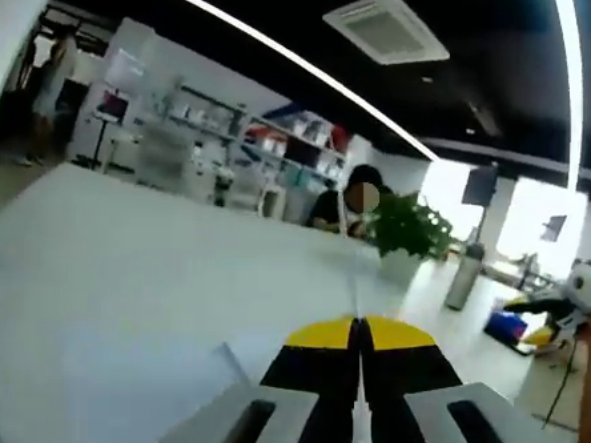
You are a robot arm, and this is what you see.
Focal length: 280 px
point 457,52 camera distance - 2.27m
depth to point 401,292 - 0.85m
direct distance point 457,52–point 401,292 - 2.85m
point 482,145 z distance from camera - 4.58m
